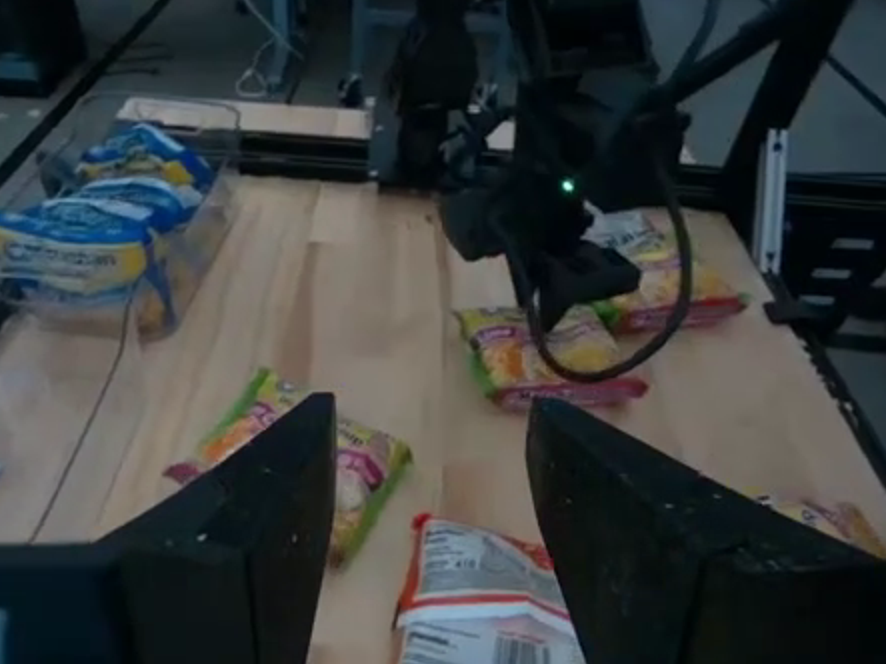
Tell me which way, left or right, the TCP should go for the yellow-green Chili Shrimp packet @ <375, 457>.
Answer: Left, I think.
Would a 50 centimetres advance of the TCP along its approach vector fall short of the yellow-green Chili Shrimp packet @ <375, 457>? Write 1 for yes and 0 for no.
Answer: 0
